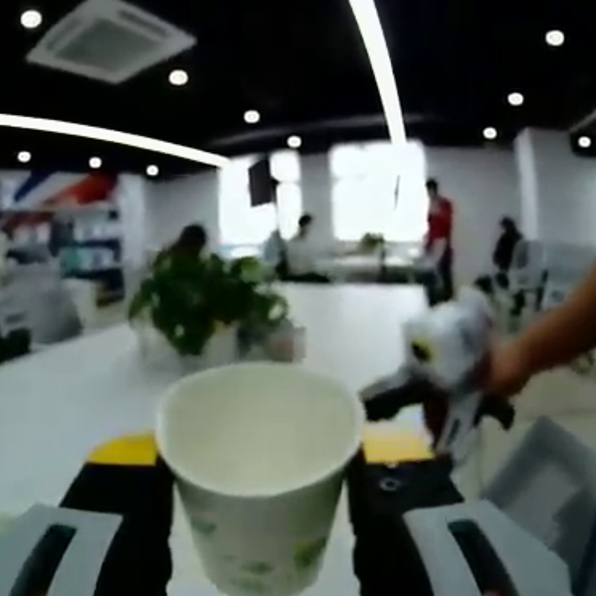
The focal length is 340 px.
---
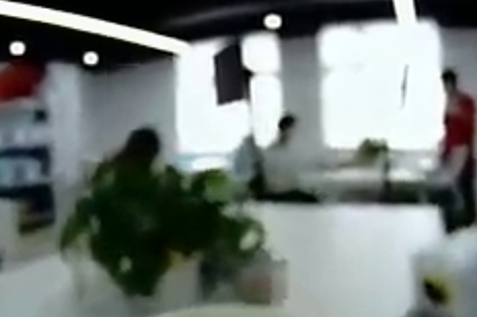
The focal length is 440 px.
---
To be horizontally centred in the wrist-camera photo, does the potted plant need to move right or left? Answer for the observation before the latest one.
right
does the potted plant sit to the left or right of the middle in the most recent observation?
left
